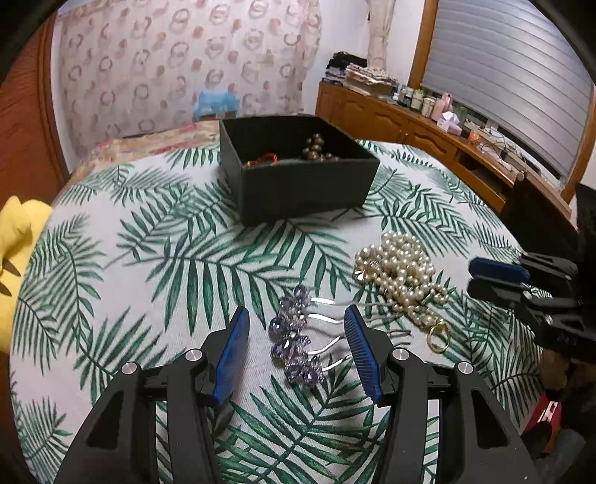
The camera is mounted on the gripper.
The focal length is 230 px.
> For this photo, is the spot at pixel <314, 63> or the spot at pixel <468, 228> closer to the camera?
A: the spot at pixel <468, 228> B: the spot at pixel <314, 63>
A: the spot at pixel <468, 228>
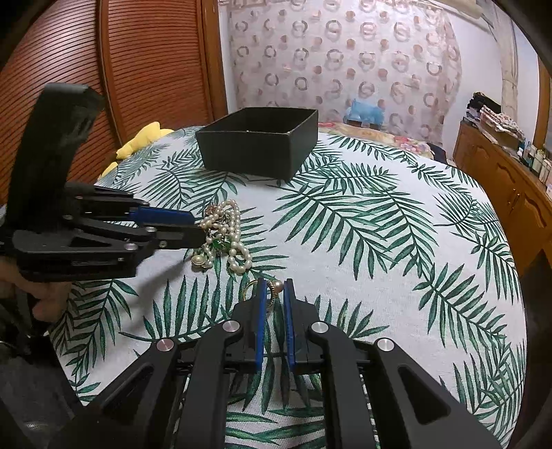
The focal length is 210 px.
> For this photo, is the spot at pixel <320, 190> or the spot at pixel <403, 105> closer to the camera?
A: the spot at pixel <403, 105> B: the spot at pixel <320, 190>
B: the spot at pixel <320, 190>
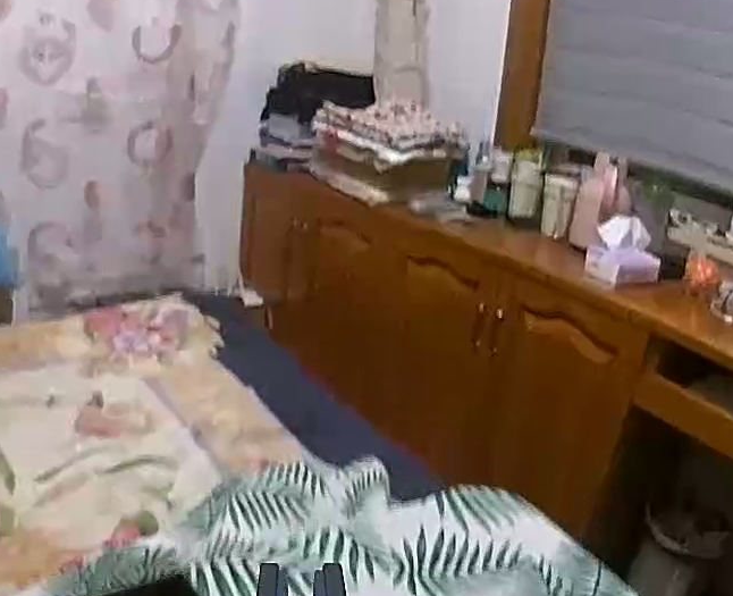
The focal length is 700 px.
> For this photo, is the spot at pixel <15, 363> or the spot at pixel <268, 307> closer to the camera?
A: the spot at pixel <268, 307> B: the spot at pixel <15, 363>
B: the spot at pixel <15, 363>
